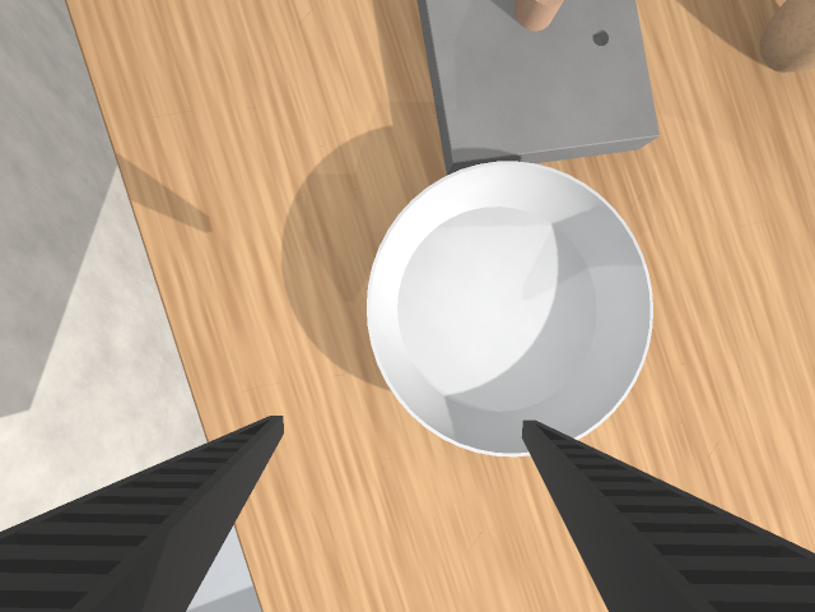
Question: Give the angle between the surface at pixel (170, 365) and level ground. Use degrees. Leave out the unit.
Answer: 90

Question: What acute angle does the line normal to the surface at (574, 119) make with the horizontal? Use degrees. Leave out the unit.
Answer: 90

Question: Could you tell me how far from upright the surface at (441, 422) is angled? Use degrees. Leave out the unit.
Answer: 29

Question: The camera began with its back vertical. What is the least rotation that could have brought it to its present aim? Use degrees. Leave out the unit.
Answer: 85

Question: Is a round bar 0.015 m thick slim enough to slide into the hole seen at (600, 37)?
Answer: no

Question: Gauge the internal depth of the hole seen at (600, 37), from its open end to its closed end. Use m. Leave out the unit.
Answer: 0.005

